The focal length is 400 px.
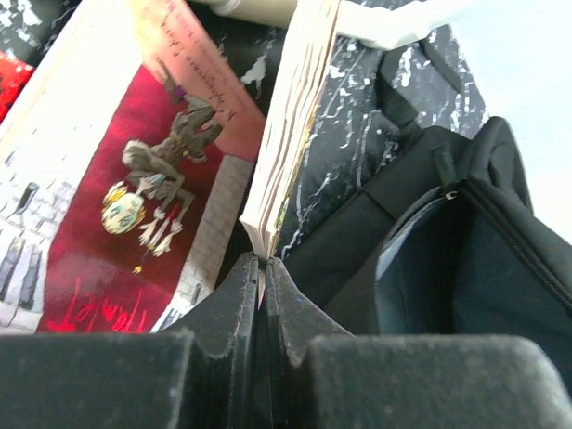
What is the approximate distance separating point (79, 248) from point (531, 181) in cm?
94.0

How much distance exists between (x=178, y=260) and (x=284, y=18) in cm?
16.6

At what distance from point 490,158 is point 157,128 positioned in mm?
271

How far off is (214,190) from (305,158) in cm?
10.2

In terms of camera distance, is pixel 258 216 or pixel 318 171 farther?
pixel 318 171

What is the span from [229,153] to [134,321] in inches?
4.22

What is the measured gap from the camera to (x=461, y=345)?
34mm

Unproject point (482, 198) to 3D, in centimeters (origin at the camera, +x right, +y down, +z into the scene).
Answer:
(12.5, -1.0, 26.2)

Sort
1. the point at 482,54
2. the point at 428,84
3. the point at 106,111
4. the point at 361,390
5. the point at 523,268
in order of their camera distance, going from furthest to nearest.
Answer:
the point at 482,54 → the point at 428,84 → the point at 523,268 → the point at 106,111 → the point at 361,390

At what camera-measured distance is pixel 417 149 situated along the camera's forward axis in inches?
14.99

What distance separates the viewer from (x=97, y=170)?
6.22 inches

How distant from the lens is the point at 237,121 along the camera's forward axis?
0.237m

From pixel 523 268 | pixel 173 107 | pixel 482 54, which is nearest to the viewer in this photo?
pixel 173 107

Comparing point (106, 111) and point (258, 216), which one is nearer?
point (258, 216)

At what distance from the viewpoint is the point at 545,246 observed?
0.753ft

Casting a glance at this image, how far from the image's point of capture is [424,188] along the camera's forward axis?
1.061 feet

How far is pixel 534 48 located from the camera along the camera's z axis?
1.979ft

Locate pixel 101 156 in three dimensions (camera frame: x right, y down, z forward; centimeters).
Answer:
(-7.5, -2.4, 16.0)

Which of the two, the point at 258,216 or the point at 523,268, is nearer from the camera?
the point at 258,216

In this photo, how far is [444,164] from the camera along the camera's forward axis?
278 millimetres

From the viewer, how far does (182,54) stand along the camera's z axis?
0.644 ft

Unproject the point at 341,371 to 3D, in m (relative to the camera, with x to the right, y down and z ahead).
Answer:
(0.004, 0.013, 0.032)
